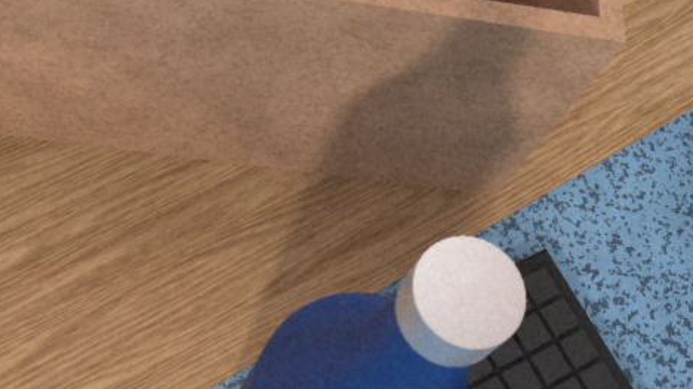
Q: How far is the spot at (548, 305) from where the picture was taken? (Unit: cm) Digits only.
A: 61.7
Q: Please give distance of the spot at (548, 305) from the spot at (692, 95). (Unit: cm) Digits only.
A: 18.7
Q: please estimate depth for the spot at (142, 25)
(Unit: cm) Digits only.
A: 50.1
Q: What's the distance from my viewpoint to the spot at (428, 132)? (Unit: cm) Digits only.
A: 58.6
